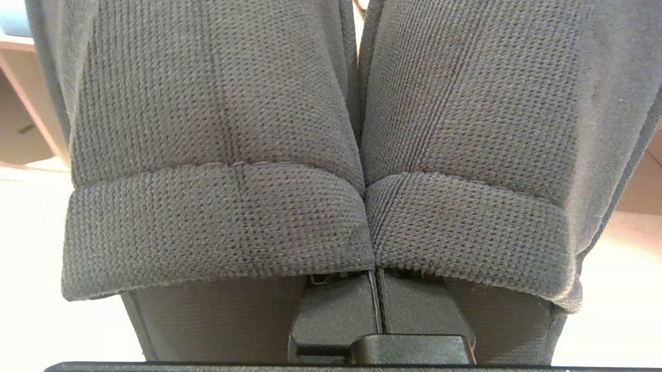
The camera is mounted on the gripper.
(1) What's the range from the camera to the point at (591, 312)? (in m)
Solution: 0.809 m
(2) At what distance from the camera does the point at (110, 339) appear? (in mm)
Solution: 685 mm
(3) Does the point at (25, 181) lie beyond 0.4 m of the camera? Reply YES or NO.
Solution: YES
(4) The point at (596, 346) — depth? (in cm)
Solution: 75.2 cm
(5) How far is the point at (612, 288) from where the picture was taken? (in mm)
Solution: 861 mm
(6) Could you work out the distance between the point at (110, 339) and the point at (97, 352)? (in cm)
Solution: 3.0 cm
